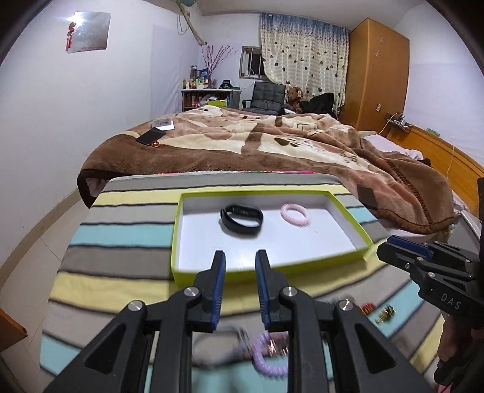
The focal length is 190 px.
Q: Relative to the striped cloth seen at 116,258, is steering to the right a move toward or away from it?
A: away from
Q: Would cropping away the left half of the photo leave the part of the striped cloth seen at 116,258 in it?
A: no
